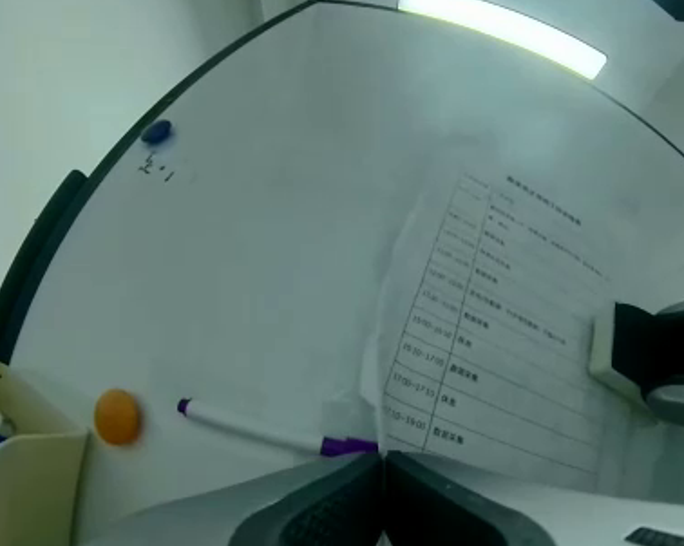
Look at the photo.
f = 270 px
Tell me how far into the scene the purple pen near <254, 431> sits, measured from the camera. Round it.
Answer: Approximately 12 centimetres
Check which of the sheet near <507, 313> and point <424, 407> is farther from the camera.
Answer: The sheet near <507, 313>
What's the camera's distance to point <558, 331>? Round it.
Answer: Approximately 14 centimetres
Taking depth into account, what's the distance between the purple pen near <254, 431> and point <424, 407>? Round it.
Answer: Approximately 9 centimetres
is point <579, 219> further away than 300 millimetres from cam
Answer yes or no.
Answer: No
